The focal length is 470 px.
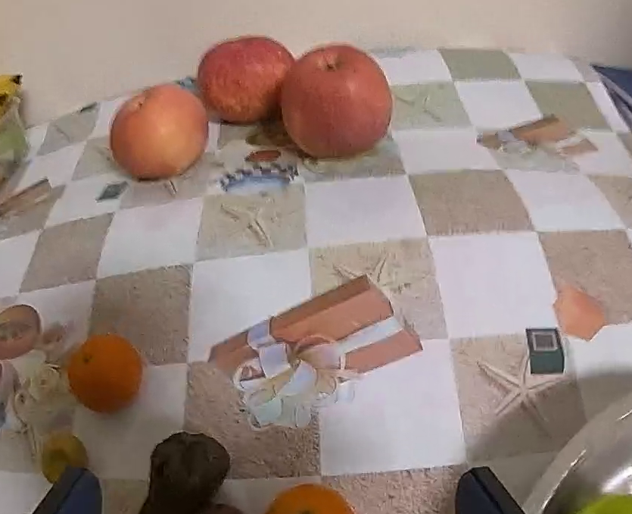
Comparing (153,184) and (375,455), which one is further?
(153,184)

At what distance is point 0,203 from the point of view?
0.357 metres

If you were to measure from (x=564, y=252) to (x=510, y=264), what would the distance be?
3.8cm

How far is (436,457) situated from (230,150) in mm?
261

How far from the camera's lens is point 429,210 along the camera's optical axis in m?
0.271

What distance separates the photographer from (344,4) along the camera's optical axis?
0.388 metres

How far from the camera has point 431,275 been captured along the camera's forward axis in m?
0.241

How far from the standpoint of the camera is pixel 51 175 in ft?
1.209

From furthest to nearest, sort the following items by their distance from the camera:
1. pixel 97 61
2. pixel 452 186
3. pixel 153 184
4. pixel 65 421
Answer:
1. pixel 97 61
2. pixel 153 184
3. pixel 452 186
4. pixel 65 421

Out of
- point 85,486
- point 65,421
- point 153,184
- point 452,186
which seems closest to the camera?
point 85,486

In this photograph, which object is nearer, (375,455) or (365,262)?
(375,455)

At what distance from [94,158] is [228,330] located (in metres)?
0.240

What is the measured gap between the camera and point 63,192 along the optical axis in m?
0.342

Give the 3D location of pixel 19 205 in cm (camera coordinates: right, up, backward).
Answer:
(-25.5, 5.6, -34.6)

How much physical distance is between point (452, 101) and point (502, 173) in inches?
3.98

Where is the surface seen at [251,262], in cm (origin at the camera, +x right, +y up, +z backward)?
(-3.6, -0.3, -26.0)

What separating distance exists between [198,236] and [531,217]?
202 mm

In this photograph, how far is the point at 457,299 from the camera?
23.2cm

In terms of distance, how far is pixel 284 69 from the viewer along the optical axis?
1.106ft

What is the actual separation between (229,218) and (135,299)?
0.077m

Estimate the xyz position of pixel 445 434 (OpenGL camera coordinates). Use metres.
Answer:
(0.060, -0.078, -0.194)

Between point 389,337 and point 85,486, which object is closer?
point 85,486

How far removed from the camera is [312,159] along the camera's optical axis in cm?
32.3
